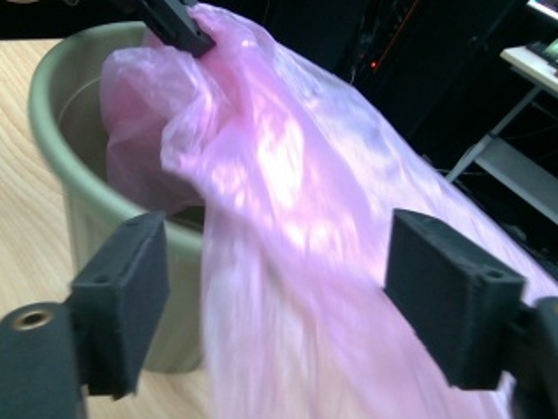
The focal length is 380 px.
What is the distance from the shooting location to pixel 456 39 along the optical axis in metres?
1.537

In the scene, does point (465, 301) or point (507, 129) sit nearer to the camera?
point (465, 301)

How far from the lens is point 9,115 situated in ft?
1.348

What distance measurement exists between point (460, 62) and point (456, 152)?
558 mm

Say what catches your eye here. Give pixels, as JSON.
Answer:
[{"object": "green bin", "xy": [64, 138]}, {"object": "pink bag", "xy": [298, 227]}]

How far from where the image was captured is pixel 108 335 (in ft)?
0.209

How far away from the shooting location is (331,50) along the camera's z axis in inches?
65.48

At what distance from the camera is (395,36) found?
6.274 ft

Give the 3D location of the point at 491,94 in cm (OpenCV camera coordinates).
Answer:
(91.8, -50.0, 173.0)

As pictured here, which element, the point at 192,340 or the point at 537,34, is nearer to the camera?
the point at 192,340

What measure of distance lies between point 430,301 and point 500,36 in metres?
1.697

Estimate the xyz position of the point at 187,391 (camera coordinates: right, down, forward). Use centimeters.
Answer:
(-7.3, 14.5, 29.8)

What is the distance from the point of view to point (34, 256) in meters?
0.317

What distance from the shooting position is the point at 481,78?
1601mm

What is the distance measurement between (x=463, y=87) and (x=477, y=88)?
0.098 m

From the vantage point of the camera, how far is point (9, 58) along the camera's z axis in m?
0.475

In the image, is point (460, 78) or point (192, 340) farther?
point (460, 78)

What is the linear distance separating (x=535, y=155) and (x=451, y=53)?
65.1 cm
